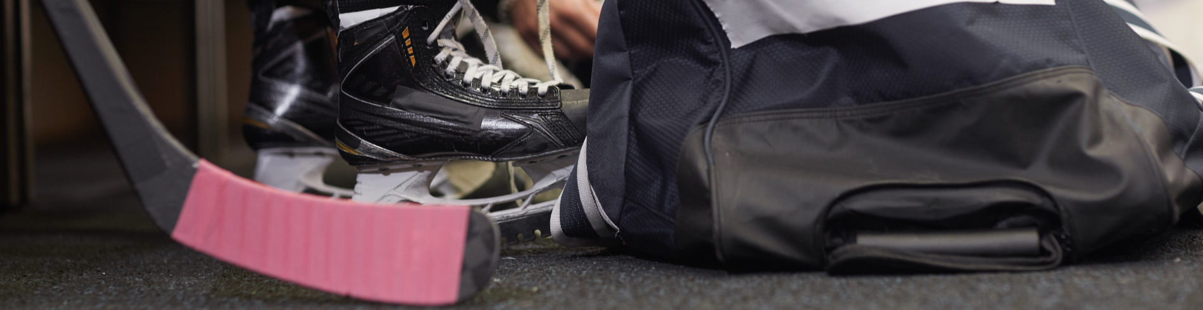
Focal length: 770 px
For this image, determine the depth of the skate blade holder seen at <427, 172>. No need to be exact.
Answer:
84cm
